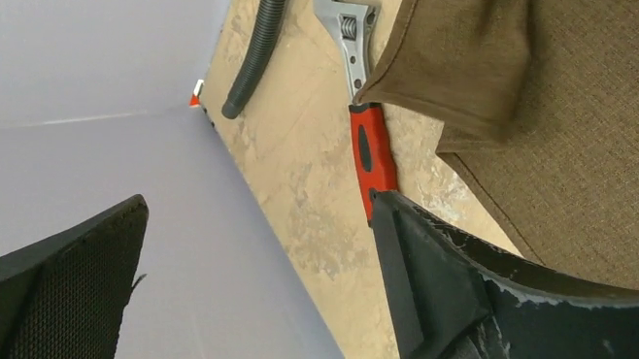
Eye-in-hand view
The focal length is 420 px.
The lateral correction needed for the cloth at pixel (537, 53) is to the right.
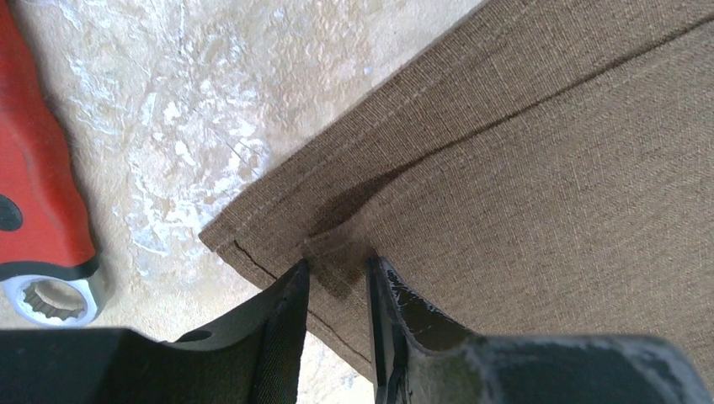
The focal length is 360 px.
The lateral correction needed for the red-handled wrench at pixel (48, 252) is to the left.
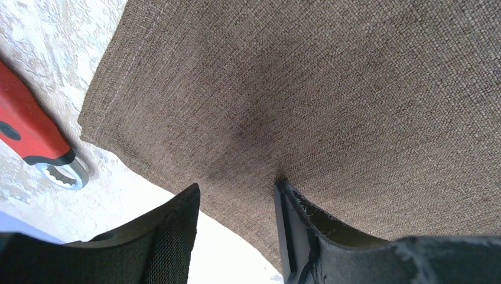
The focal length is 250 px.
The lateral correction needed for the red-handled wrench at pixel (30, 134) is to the left.
